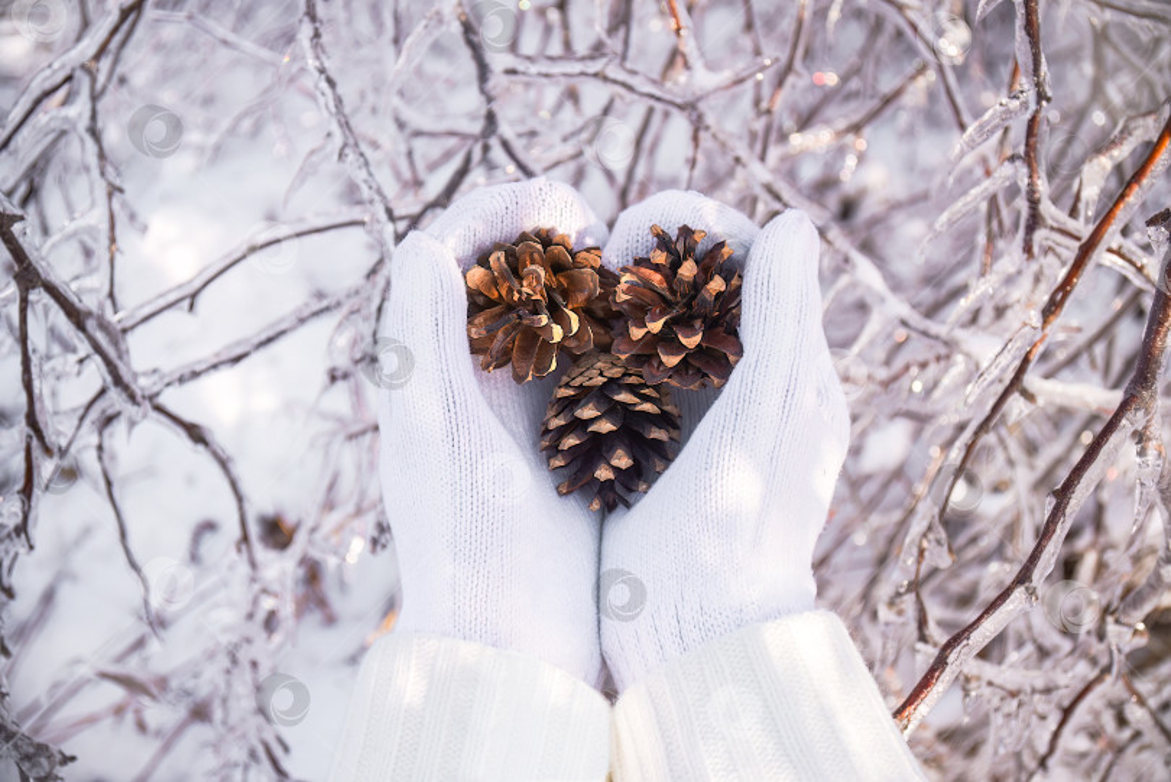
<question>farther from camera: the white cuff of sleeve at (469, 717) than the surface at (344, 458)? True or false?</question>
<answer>False</answer>
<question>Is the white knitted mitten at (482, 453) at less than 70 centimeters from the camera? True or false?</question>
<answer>True</answer>
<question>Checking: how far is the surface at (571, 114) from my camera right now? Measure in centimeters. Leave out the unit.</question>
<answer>48.5</answer>
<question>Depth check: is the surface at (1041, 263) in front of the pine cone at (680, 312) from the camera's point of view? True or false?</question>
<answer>False</answer>
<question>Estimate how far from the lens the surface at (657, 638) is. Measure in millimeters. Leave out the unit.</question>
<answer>349</answer>
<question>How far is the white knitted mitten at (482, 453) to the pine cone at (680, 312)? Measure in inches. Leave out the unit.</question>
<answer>3.7</answer>
